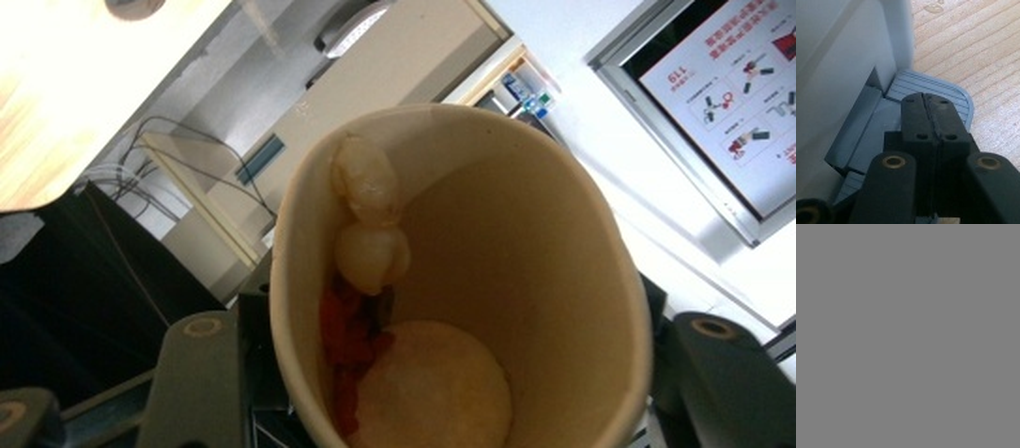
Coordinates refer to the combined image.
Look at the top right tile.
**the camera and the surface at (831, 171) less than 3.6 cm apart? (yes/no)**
no

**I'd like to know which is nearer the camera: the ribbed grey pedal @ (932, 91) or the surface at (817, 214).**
The surface at (817, 214), by the look of it.

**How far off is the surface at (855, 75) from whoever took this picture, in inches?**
I'd say 3.7 in.

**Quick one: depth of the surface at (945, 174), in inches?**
Around 3.1 in.

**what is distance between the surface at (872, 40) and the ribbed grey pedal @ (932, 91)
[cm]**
roughly 3.0 cm

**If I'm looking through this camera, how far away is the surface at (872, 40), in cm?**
It's 9.9 cm away.

